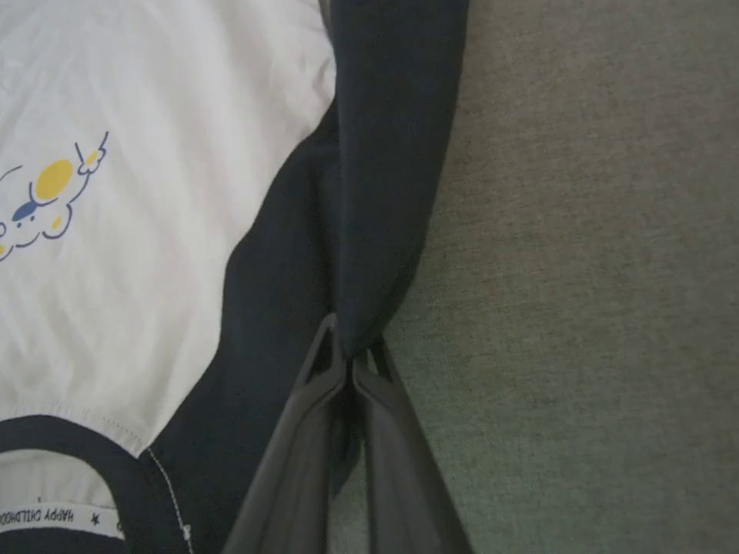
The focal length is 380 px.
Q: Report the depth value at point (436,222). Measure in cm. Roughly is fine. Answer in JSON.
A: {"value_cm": 14}
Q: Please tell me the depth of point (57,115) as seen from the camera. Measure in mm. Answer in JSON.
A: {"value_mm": 204}
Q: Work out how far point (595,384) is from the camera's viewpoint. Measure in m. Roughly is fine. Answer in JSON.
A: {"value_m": 0.12}
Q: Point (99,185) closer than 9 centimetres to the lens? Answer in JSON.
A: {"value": false}
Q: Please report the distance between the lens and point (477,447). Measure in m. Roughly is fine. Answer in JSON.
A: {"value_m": 0.12}
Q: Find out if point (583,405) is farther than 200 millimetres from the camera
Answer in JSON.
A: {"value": false}
